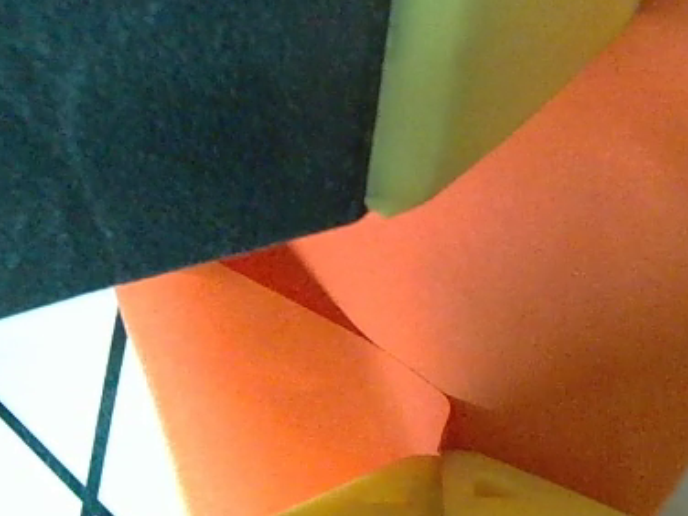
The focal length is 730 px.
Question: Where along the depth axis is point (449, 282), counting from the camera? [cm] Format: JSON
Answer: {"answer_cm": 9.0}

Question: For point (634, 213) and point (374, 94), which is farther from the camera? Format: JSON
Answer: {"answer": "point (634, 213)"}

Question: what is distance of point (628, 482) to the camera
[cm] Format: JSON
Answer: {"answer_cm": 8.0}

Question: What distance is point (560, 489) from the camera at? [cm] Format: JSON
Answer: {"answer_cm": 7.8}

